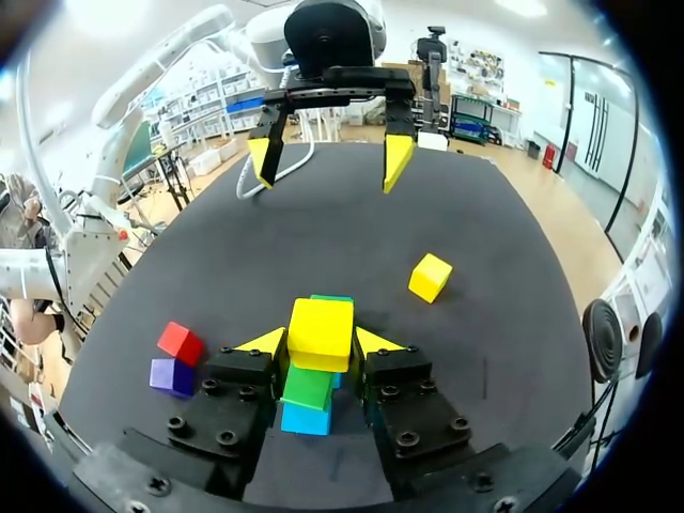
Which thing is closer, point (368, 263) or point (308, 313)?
point (308, 313)

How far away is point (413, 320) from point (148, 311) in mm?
313

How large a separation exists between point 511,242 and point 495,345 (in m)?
0.174

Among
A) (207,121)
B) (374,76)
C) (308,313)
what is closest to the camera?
(308,313)

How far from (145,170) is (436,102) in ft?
13.769

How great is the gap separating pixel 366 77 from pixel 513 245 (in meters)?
0.290

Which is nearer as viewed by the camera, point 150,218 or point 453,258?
point 453,258

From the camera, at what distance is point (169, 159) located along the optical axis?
1.088m

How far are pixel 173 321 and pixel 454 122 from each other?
4172mm

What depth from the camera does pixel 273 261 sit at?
265 millimetres

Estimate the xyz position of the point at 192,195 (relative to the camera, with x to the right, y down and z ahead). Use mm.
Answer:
(-1495, -595, 2162)

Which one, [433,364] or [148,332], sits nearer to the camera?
[433,364]

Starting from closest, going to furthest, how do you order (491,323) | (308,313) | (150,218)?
1. (308,313)
2. (491,323)
3. (150,218)

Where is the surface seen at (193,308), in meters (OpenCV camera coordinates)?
(-0.152, 0.069, 0.220)

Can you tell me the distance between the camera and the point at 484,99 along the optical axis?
2.668 metres

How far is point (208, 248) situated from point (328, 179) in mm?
240

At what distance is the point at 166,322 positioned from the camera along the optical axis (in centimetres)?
20.6

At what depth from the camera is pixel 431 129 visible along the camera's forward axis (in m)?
2.044

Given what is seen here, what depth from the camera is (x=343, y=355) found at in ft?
0.285

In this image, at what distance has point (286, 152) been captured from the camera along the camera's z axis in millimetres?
534

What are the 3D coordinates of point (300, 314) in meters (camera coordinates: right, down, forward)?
(-0.012, 0.031, 0.103)

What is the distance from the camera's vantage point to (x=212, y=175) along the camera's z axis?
2515 mm

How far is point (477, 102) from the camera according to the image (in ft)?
8.496
